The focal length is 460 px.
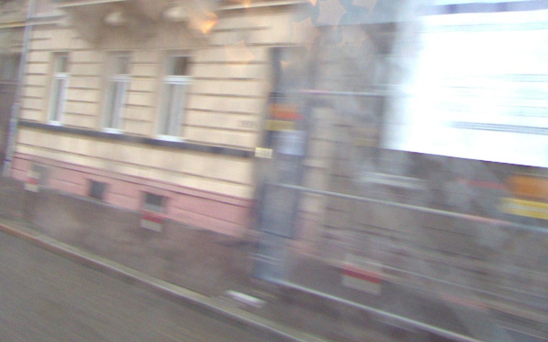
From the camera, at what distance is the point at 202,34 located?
9.13 meters

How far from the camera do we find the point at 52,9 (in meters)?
13.0

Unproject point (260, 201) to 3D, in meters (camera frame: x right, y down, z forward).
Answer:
(-0.23, 0.54, 8.55)

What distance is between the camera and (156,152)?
33.2ft

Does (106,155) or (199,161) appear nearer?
(199,161)

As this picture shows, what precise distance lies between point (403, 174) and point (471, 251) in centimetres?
183

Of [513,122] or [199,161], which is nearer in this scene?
[513,122]

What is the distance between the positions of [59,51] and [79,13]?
2.15 metres

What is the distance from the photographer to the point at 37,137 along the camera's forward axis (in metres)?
13.1

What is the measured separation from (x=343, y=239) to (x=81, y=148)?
24.5 ft

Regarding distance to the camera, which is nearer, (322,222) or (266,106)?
(322,222)

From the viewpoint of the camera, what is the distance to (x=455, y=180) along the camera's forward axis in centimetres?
610

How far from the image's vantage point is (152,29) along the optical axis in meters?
10.4

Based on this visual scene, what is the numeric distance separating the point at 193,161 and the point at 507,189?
5.84 meters

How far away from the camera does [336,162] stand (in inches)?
288

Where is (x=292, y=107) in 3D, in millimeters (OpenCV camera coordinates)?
(341, -1081, 8207)

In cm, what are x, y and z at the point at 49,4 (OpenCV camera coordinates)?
(-598, -433, 1331)

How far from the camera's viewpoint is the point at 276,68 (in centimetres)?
859

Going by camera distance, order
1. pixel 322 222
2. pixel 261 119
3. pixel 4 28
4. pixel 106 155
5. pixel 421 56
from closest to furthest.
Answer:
pixel 421 56, pixel 322 222, pixel 261 119, pixel 106 155, pixel 4 28

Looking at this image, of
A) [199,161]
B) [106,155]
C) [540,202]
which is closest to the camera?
[540,202]

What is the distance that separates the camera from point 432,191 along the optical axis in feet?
20.8

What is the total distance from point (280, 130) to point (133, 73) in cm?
418

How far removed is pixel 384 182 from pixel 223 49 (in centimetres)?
418
